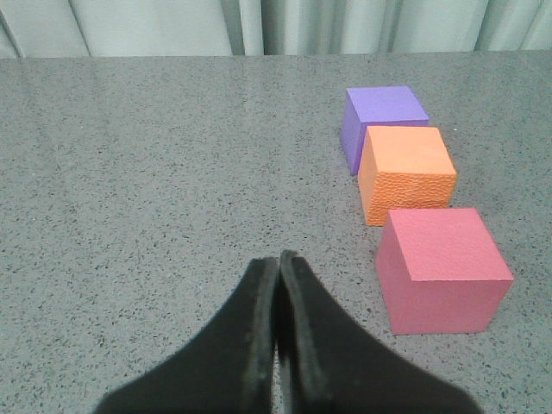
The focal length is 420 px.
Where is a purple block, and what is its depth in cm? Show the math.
Position in the image: (385, 105)
Edges: (341, 138), (410, 90)
Apparent size = √((410 - 341)² + (138 - 90)²) = 84 px
Real size ≈ 7.8 cm
Depth = focal length · real size / apparent size = 420 · 7.8 / 84 = 39.0 cm
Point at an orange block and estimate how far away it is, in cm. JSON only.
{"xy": [407, 172], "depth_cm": 31.5}
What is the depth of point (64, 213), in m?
0.362
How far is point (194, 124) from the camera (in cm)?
46.9
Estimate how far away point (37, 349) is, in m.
0.270
